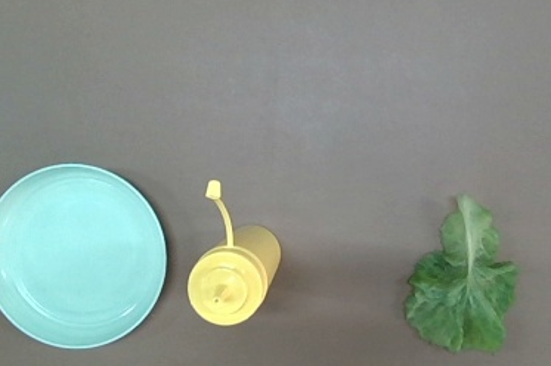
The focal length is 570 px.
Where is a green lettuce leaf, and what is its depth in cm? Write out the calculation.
Pixel: (461, 295)
Opposite edges: (438, 344), (495, 231)
Span in the image = √((495 − 438)² + (344 − 231)²) = 127 px
Physical span ≈ 13.7 cm
Depth = focal length × physical span ÷ span in the image = 570 × 13.7 ÷ 127 = 61.5 cm
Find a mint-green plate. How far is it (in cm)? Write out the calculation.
Pixel: (74, 260)
Opposite edges: (74, 164), (74, 347)
Span in the image = 347 − 164 = 183 px
Physical span ≈ 19.7 cm
Depth = focal length × physical span ÷ span in the image = 570 × 19.7 ÷ 183 = 61.4 cm
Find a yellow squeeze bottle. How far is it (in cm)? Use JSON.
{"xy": [228, 282], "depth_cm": 45.5}
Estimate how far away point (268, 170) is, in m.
0.622
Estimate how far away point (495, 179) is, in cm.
62.0
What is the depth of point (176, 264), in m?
0.629
